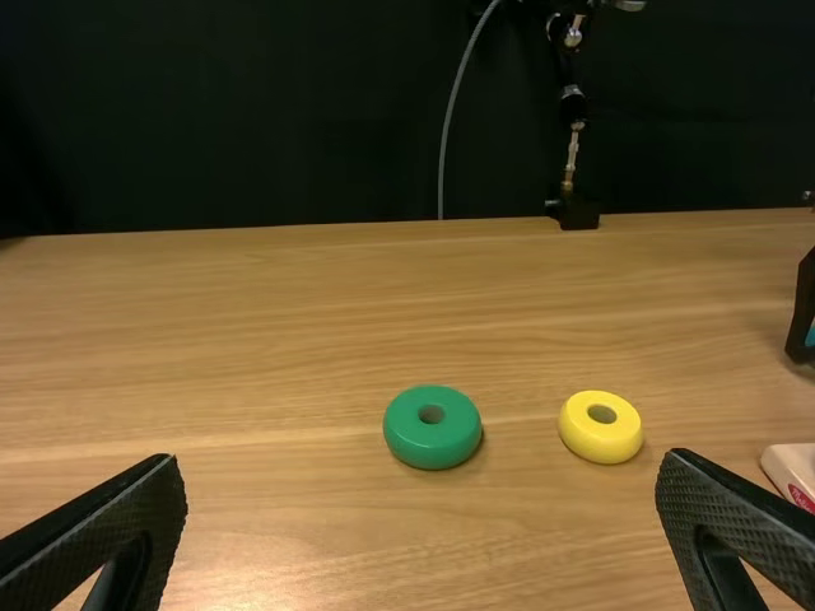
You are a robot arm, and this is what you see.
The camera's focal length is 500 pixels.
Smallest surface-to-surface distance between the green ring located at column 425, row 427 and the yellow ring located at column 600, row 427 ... 5 centimetres
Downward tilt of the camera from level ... 31°
